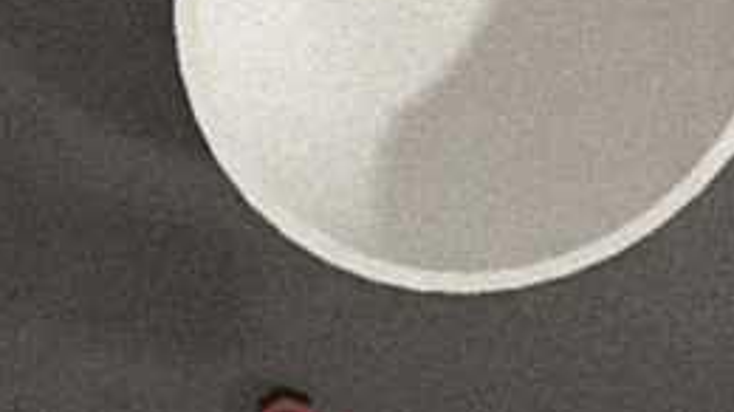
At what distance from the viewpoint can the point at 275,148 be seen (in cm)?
13.5

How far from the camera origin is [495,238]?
143mm

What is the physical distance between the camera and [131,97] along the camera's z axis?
0.144m

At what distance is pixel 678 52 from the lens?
0.143 m
